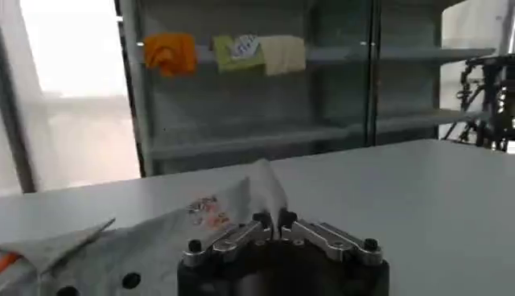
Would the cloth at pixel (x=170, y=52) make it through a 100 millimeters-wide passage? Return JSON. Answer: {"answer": false}
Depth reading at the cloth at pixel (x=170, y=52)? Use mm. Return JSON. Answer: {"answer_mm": 964}
